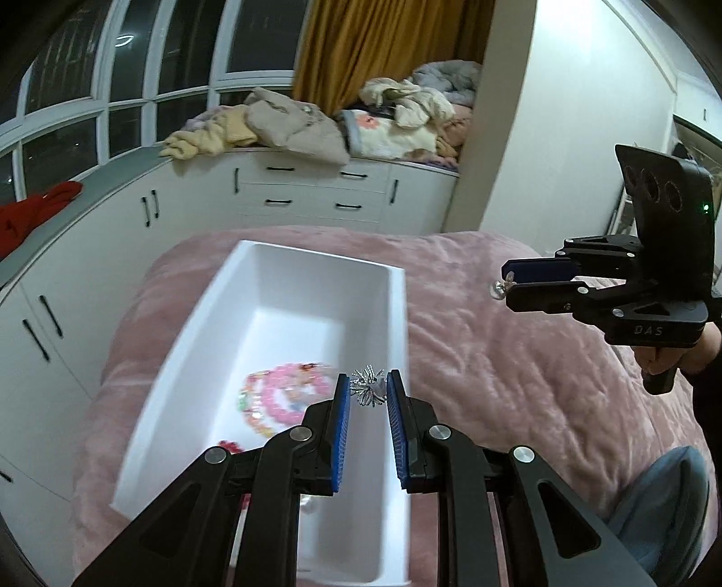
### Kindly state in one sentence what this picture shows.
The picture shows a gripper holding a small, spiky silver object over a white container of beaded items in a furnished room.

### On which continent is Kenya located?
Kenya is located in Africa.

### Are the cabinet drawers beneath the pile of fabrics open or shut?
The drawers are shut.

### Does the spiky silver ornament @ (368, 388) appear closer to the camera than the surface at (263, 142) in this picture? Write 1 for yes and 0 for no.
1

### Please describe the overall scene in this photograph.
The photograph shows an indoor room at night, with a white rectangular container holding beaded items resting on a soft pink cover. Black gripper jaws hold a spiky silver object in the foreground, while a person at the right holds another black gripper device. Pale cabinets topped with piles of fabric stand beneath large windows, beside a golden-brown curtain.

